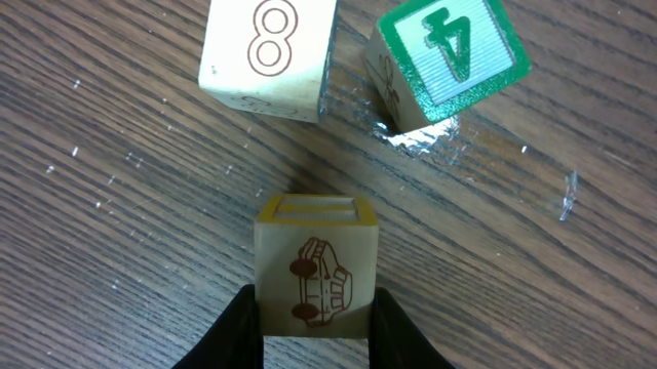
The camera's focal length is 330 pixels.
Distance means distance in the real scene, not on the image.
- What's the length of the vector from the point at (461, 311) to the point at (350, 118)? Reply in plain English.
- About 7.8 cm apart.
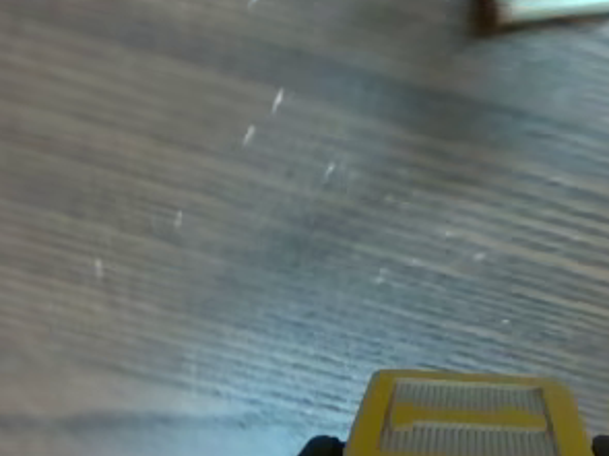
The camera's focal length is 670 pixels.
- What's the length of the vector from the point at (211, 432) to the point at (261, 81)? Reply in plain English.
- About 9.2 cm apart.
